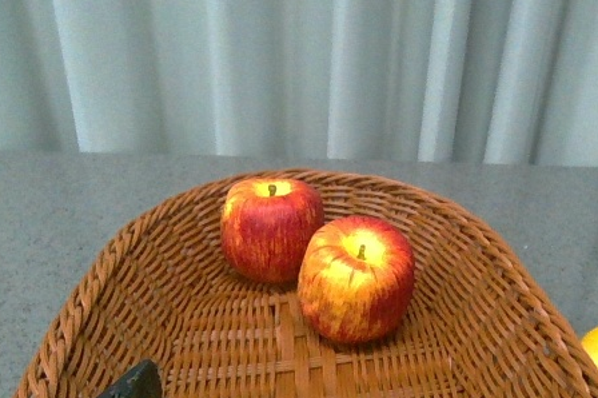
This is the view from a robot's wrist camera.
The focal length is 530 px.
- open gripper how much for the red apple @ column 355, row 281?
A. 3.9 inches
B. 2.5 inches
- B
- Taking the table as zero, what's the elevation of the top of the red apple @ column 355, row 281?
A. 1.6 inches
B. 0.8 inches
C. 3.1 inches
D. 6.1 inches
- C
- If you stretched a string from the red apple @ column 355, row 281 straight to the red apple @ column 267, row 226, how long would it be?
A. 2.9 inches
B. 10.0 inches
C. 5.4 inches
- A
